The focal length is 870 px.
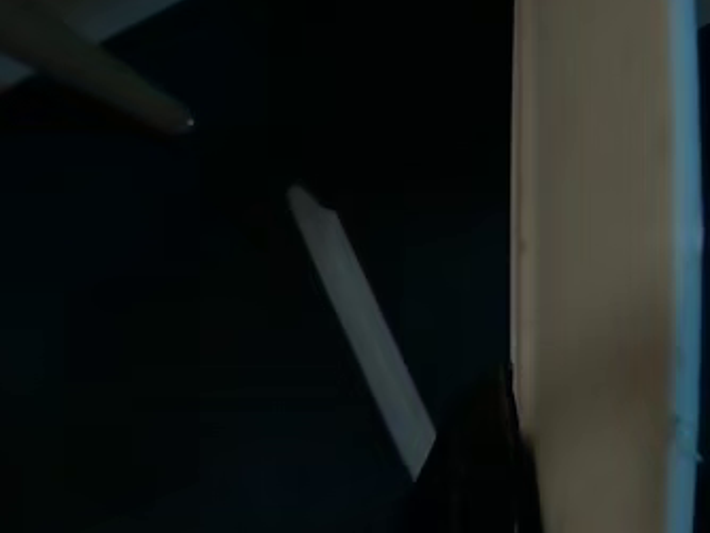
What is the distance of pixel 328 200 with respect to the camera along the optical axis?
0.636m

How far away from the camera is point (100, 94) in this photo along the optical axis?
23.60 inches

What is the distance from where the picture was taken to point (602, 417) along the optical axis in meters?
0.066

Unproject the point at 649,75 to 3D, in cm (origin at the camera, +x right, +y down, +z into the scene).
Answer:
(2.2, -1.4, 6.2)

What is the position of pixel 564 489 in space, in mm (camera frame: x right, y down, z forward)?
(19, 20, 74)

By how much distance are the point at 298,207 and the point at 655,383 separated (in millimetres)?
587

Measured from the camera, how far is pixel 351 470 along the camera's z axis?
1.994ft

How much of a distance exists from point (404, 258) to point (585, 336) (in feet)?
1.797

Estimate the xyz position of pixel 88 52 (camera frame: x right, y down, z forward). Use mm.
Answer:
(-166, -136, 573)

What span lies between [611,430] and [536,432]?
0.067 feet

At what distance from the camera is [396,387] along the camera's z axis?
1.993 ft

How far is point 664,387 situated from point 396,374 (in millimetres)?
556

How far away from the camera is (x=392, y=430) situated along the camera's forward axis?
60.3 centimetres

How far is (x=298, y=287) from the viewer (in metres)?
0.631

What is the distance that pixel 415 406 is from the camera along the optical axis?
603 millimetres

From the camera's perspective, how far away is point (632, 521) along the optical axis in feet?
0.196
